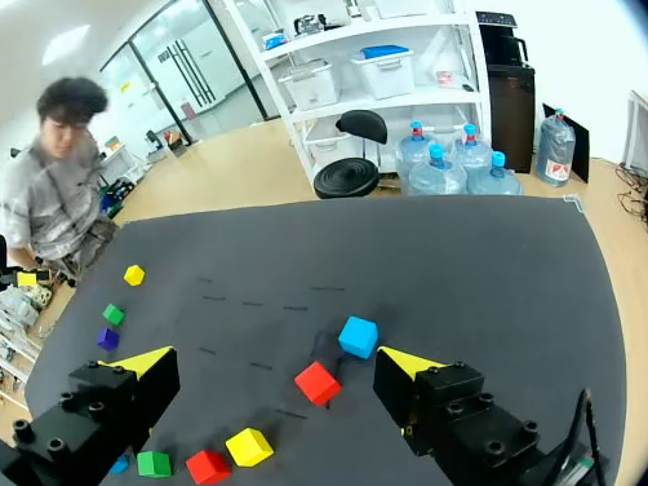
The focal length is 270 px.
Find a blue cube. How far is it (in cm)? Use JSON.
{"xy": [359, 336], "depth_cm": 25.3}
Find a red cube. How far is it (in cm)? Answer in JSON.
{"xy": [316, 380], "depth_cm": 23.8}
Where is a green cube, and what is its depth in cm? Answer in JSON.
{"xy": [152, 464], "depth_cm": 21.8}
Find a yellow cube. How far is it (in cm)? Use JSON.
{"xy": [247, 446], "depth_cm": 21.3}
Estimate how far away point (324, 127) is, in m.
1.611
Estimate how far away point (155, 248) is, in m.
0.599
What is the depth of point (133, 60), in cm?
290.3
